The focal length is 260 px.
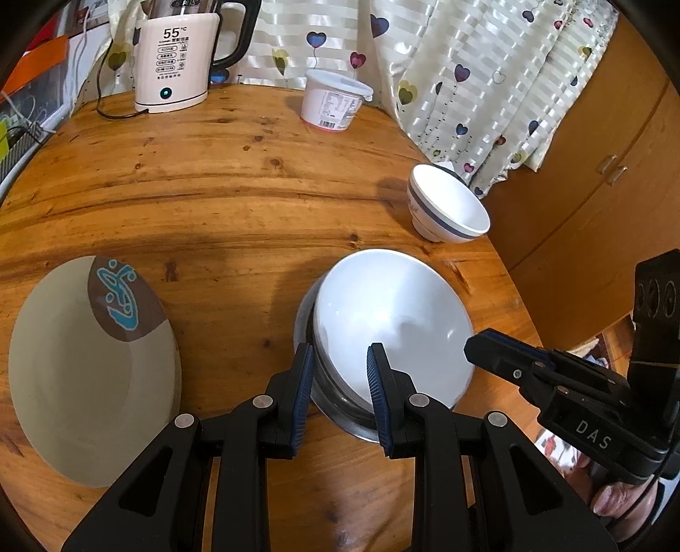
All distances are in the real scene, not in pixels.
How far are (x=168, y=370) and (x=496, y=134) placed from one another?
1043 mm

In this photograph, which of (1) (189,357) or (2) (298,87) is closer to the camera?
(1) (189,357)

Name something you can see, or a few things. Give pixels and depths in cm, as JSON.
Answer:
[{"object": "steel bowl", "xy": [340, 414], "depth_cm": 12.6}]

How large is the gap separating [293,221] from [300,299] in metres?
0.084

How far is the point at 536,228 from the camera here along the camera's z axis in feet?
2.489

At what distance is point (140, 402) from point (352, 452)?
0.139 metres

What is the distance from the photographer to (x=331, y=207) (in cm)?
27.5

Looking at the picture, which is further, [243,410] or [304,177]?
[304,177]

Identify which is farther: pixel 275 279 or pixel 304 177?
pixel 304 177

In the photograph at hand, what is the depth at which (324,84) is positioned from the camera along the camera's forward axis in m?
0.305

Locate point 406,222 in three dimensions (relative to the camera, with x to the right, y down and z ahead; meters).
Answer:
(0.085, -0.077, 0.309)

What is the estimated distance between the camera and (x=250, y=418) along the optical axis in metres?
0.069

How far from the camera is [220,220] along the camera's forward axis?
0.714 ft

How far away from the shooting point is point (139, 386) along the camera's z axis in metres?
0.106

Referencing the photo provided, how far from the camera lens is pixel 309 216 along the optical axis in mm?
257

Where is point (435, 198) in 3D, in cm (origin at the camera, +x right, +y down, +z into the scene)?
(12.5, -11.1, 30.5)

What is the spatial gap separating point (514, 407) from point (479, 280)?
0.167 m

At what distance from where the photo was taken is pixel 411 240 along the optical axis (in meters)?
0.293
